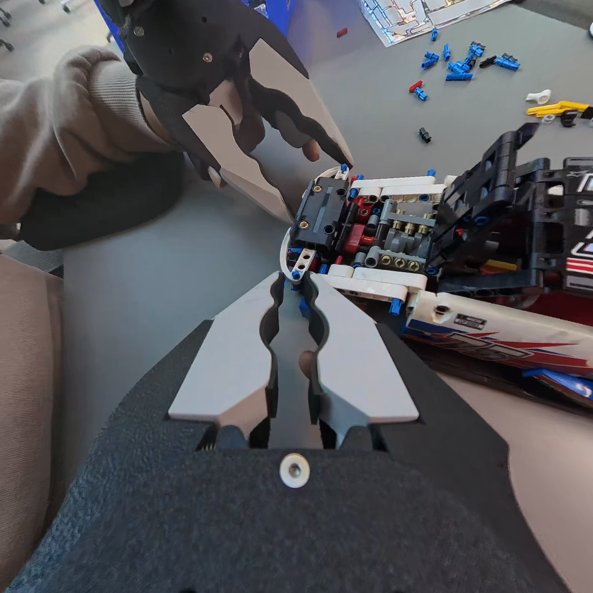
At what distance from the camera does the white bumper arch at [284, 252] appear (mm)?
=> About 159 mm.
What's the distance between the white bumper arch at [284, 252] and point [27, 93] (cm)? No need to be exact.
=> About 29 cm.
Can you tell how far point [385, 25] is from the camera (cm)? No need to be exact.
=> About 32 cm.
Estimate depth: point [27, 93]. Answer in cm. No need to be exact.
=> About 22 cm.
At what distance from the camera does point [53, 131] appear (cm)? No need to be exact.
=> About 23 cm.
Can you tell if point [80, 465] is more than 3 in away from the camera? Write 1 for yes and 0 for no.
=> 1
